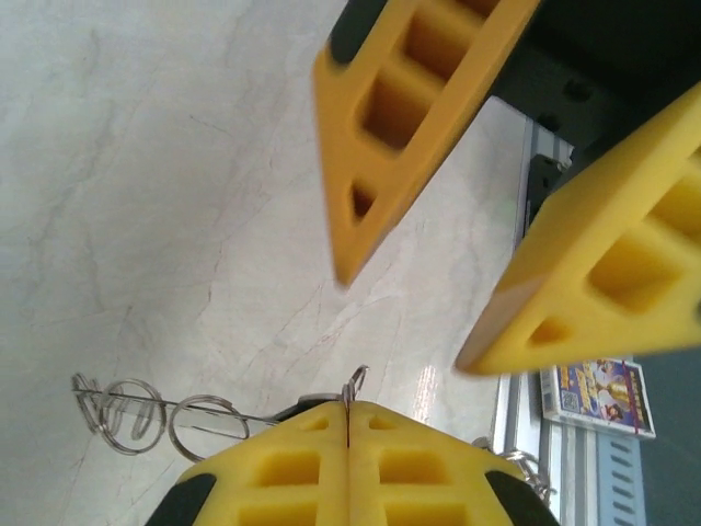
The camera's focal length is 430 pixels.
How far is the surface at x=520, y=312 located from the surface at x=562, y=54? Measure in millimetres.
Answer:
Around 68 millimetres.
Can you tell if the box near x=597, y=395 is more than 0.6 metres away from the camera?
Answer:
No.
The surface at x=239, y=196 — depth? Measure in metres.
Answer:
Around 0.364 metres.
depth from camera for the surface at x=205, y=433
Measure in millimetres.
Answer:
Around 271 millimetres.
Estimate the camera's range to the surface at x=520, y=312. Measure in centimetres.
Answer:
Around 7.0 centimetres.
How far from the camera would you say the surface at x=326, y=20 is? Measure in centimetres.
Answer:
Around 52.3 centimetres.
